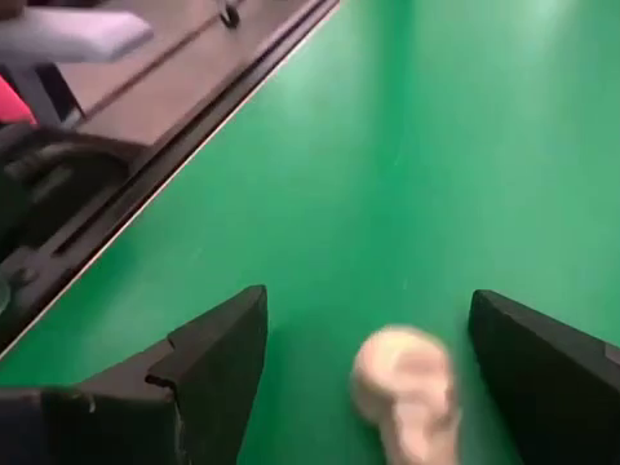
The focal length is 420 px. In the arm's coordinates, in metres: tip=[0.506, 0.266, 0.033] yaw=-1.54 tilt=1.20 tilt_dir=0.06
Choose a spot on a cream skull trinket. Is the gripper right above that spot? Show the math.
Cream skull trinket: at (404, 386)
Where the gripper would land: (375, 314)
Offset right in the picture ≈ 0.004 m
Offset up in the picture ≈ -0.028 m
Picture right, in the arm's axes = (cos(yaw), sin(yaw)) = (cos(-1.54), sin(-1.54)) = (0.031, -1.000)
Picture up, in the arm's axes = (-sin(yaw), cos(yaw)) = (1.000, 0.031)
Move = offset right · picture right + offset up · picture up = 0.004 · (0.031, -1.000) + (-0.028) · (1.000, 0.031) = (-0.028, -0.005) m
Target = tip + move = (0.506, 0.266) + (-0.028, -0.005) = (0.478, 0.261) m
Distance to move = √((-0.028)² + (-0.005)²) = 0.028 m
Lined up (within 0.02 m)? 0.028 ≥ 0.02, so no
